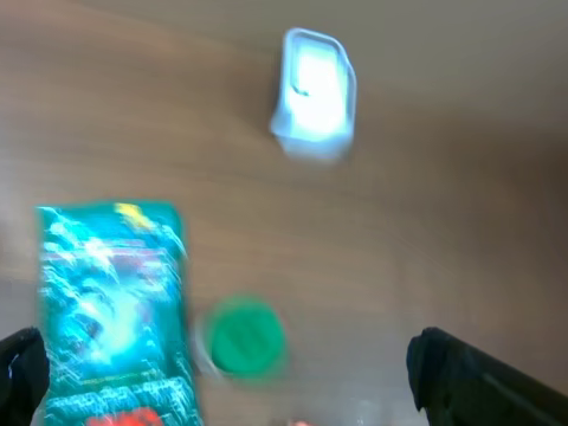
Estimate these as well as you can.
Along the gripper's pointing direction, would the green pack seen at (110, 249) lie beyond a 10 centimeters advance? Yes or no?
Yes.
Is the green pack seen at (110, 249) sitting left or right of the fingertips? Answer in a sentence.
The green pack seen at (110, 249) lies to the gripper's left.
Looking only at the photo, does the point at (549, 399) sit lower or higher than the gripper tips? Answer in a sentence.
The point at (549, 399) is lower in the photo.
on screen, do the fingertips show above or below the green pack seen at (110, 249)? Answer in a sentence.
The fingertips appear below the green pack seen at (110, 249) in the image.
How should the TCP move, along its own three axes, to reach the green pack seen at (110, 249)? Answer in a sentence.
Measured from the fingertips in the gripper frame, the green pack seen at (110, 249) lies 12.7 centimeters to the left, 13.4 centimeters down and 26.7 centimeters forward.
